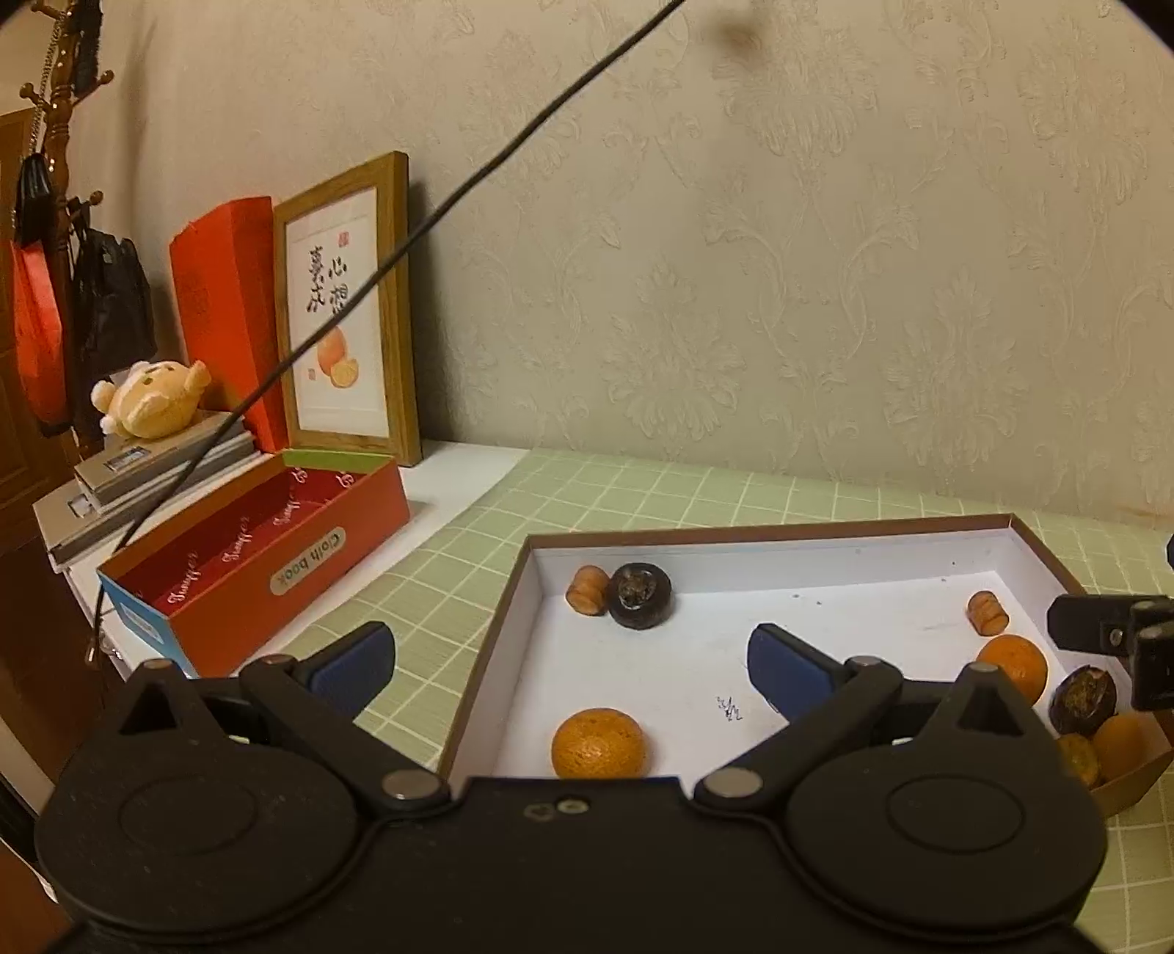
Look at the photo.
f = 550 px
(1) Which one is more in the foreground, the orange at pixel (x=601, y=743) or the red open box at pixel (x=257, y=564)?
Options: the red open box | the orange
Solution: the orange
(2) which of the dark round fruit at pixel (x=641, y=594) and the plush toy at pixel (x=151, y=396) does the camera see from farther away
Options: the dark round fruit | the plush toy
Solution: the plush toy
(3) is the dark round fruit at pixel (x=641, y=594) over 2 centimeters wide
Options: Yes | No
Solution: Yes
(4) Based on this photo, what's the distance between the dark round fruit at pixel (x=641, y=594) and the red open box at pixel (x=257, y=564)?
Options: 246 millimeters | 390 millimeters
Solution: 246 millimeters
